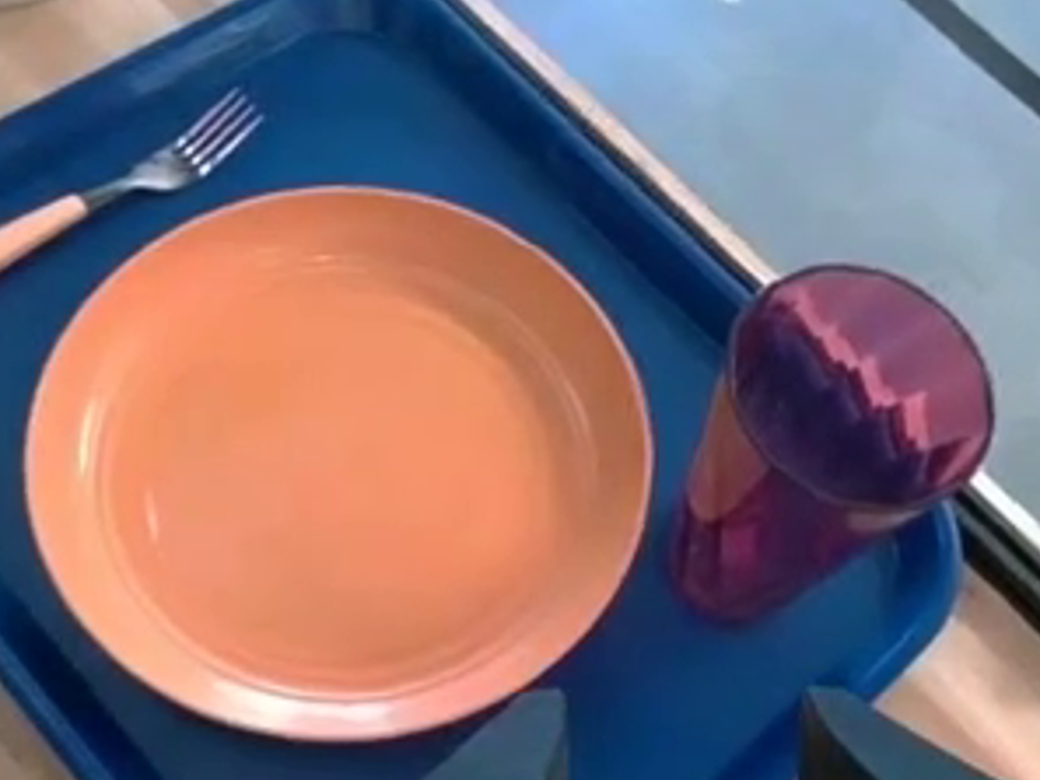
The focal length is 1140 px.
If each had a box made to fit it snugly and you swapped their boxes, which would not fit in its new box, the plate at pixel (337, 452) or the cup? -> the plate
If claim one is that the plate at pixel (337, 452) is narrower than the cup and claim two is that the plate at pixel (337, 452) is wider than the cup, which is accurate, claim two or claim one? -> claim two
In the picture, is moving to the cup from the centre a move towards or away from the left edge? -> away from
